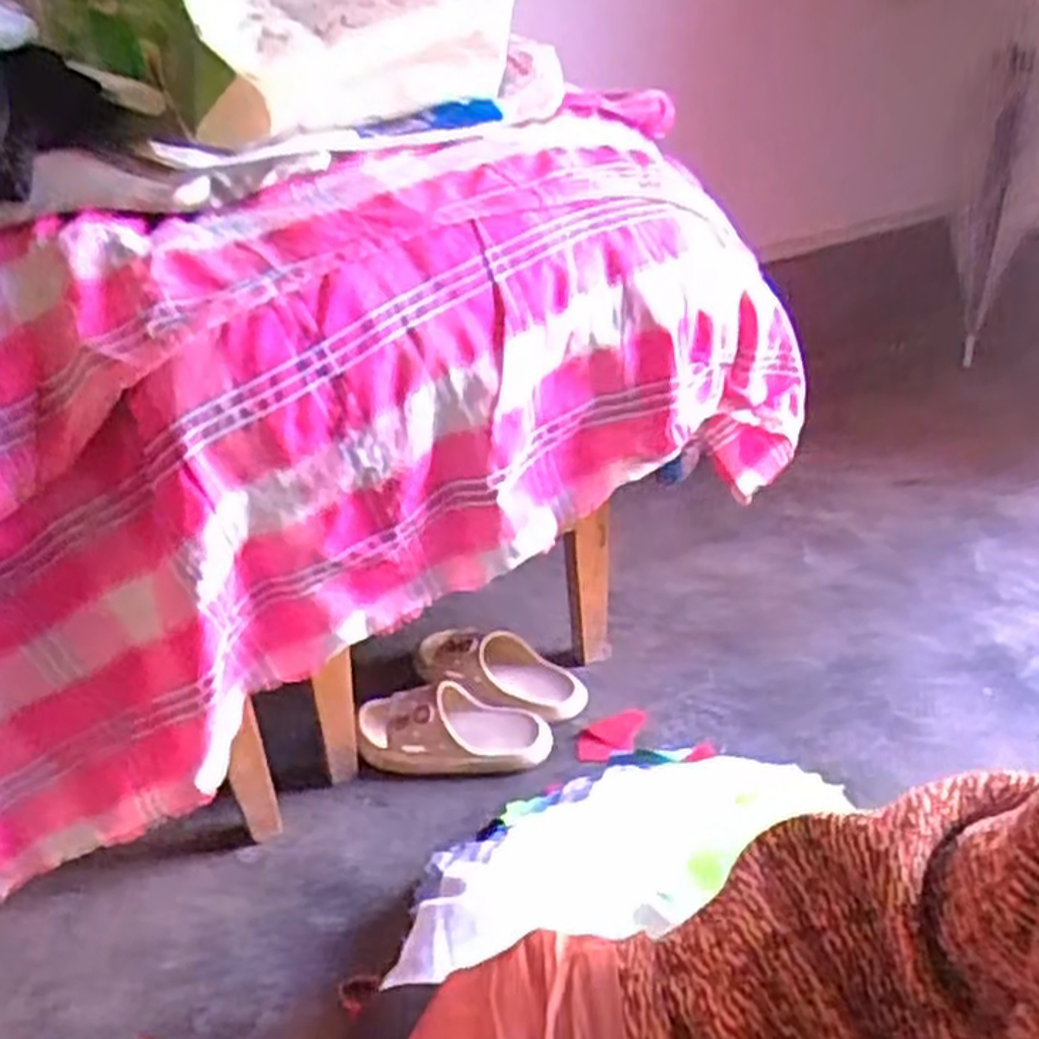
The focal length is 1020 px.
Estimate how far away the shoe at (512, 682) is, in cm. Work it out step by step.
Edges: (421, 641), (589, 700)
Real span across the view ≈ 21.6 cm
Span in pixels = √((589 − 421)² + (700 − 641)²) = 178 px
Distance from the camera = focal length × real span ÷ span in pixels = 1020 × 21.6 ÷ 178 = 123.8 cm
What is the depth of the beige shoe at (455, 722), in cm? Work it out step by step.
Edges: (356, 727), (551, 728)
Real span across the view ≈ 22.0 cm
Span in pixels = √((551 − 356)² + (728 − 727)²) = 195 px
Distance from the camera = focal length × real span ÷ span in pixels = 1020 × 22.0 ÷ 195 = 115.1 cm
